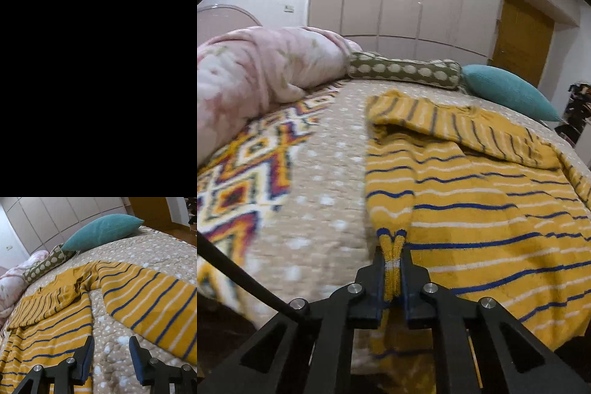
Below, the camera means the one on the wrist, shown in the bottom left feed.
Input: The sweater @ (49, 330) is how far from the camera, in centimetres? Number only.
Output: 23.9
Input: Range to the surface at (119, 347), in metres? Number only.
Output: 0.146
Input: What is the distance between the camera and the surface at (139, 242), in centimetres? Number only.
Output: 38.9
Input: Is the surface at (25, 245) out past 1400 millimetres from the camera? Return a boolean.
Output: True
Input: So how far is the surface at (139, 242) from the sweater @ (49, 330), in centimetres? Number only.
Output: 42.6
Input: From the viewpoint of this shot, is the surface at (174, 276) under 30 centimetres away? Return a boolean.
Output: True
